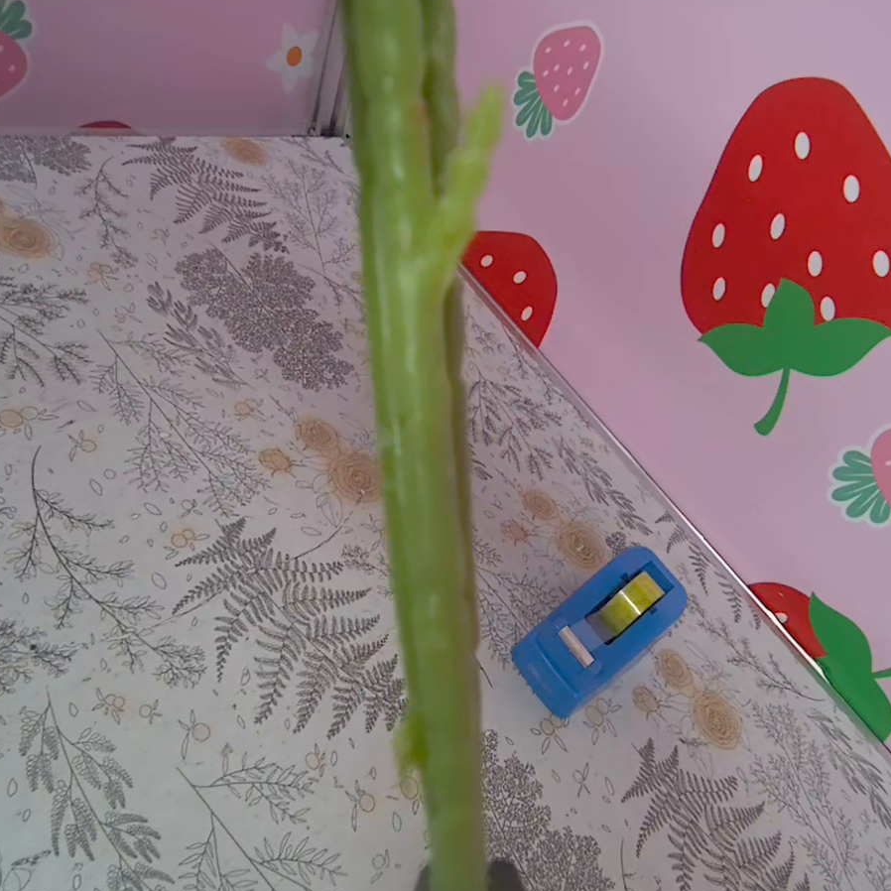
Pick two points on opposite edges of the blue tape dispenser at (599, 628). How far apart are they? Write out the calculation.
Physical size ≈ 5.3 cm
Edge pixels: (571, 596), (630, 663)
Size in pixels = √((630 - 571)² + (663 - 596)²) = 89 px
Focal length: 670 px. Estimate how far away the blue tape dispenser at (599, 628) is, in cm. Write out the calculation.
Distance = focal length × physical size / size in pixels = 670 × 5.3 / 89 = 39.9 cm
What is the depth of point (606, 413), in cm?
63.4
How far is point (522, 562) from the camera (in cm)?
47.6
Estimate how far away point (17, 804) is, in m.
0.285
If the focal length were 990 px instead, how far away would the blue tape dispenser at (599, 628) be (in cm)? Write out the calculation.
Distance = focal length × physical size / size in pixels = 990 × 5.3 / 89 = 59.0 cm
